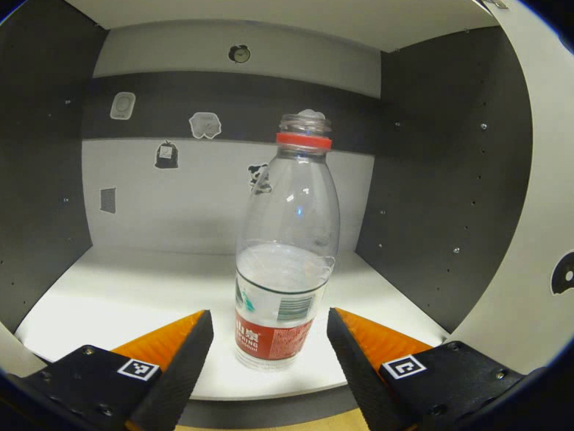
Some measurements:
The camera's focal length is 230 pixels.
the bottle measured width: 2.3 inches.
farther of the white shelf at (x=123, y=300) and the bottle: The white shelf.
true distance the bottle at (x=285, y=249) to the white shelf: 9.4 inches.
